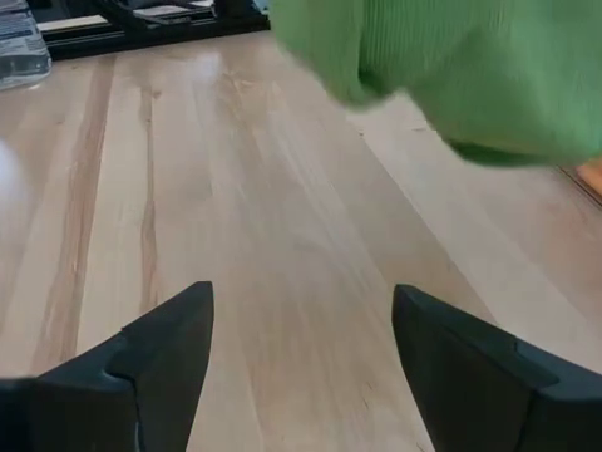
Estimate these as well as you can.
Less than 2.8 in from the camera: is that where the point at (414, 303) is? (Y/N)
N
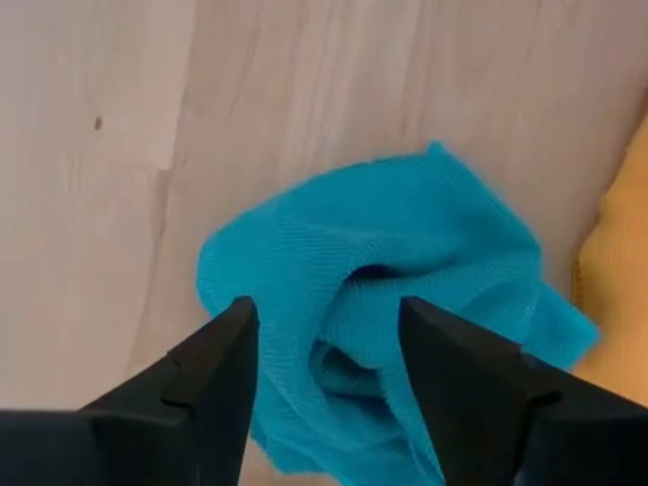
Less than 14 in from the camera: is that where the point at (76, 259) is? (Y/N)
Y
